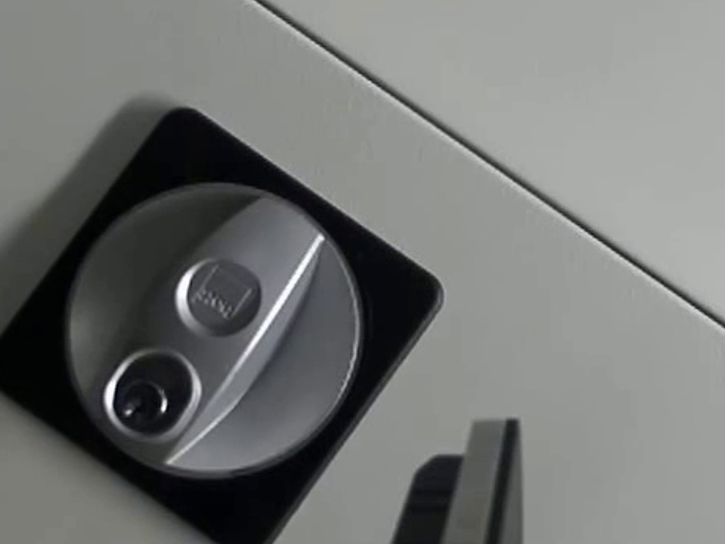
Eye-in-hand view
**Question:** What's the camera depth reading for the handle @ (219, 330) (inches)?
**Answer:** Seen from the camera, the handle @ (219, 330) lies at a depth of 11.4 in.

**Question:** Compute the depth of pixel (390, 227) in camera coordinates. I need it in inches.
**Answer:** From where the picture was taken, pixel (390, 227) is about 12.0 in away.

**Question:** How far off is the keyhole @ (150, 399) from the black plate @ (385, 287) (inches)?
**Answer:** The real-world distance between the black plate @ (385, 287) and the keyhole @ (150, 399) is approximately 2.6 in.

